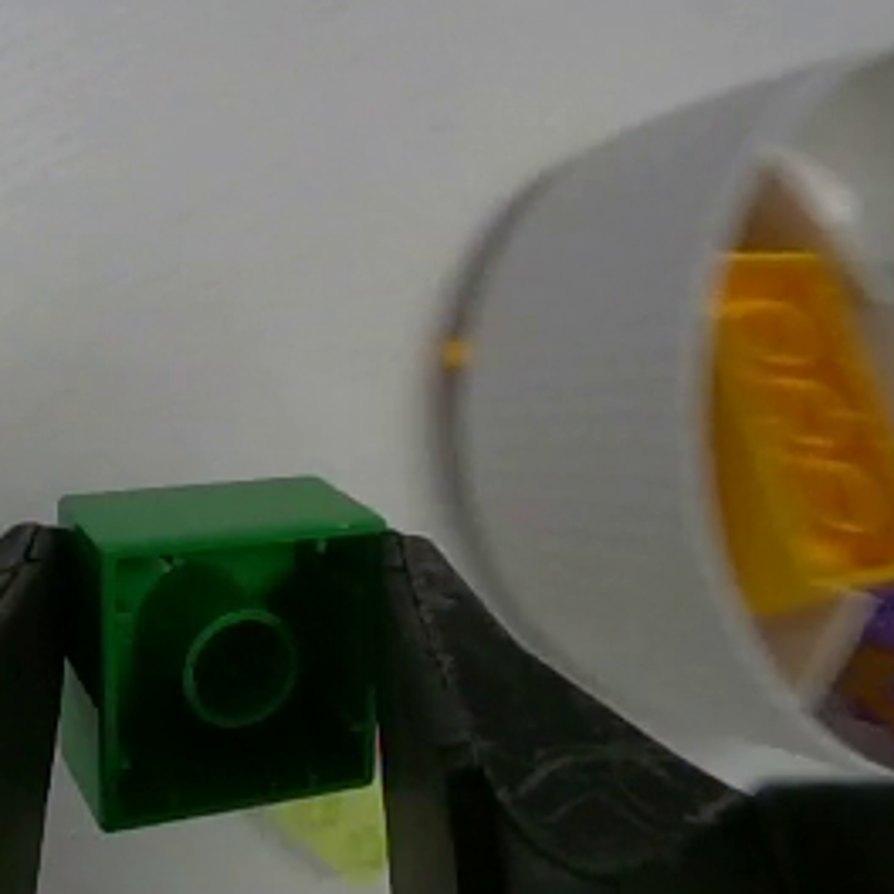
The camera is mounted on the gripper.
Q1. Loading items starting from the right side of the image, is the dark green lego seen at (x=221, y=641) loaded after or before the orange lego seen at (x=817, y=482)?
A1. After

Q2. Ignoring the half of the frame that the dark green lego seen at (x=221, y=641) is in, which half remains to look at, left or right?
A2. Right

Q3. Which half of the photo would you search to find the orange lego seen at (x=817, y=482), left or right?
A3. Right

